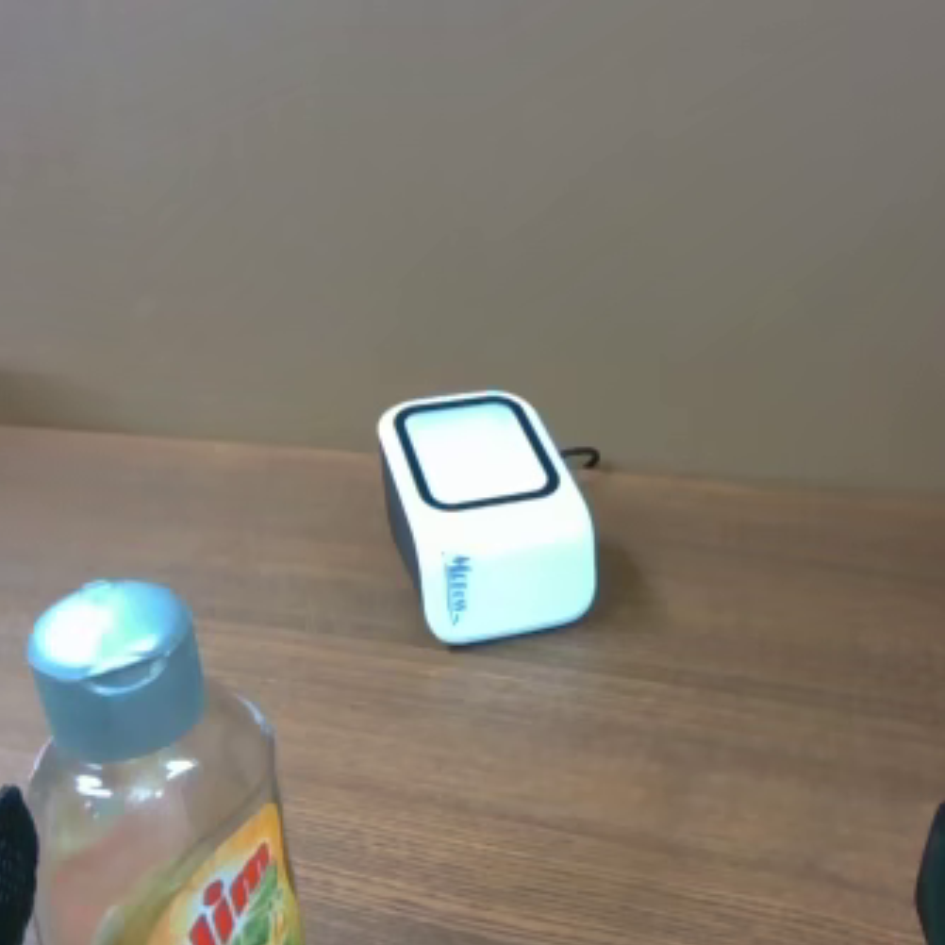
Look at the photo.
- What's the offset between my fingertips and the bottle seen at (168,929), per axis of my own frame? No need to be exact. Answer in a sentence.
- Relative to the gripper's fingertips, the bottle seen at (168,929) is positioned 7 cm left, 9 cm down and 7 cm forward.
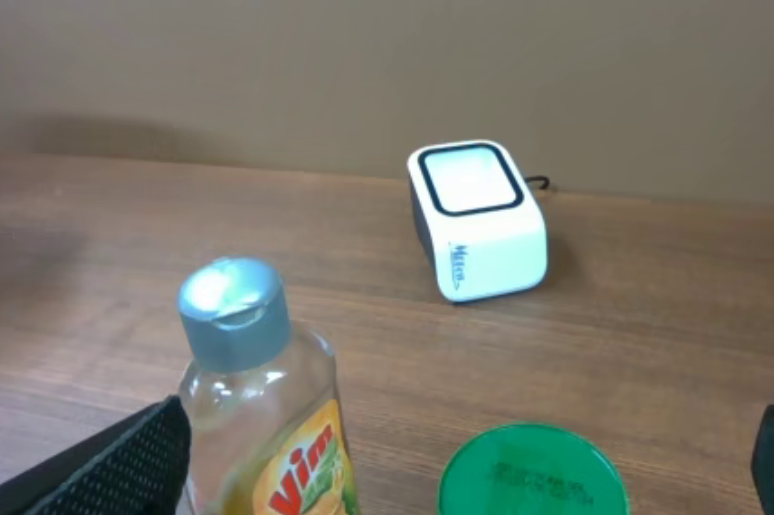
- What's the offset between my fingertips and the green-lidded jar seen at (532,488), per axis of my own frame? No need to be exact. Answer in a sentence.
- Relative to the gripper's fingertips, the green-lidded jar seen at (532,488) is positioned 2 cm right, 10 cm down and 7 cm forward.
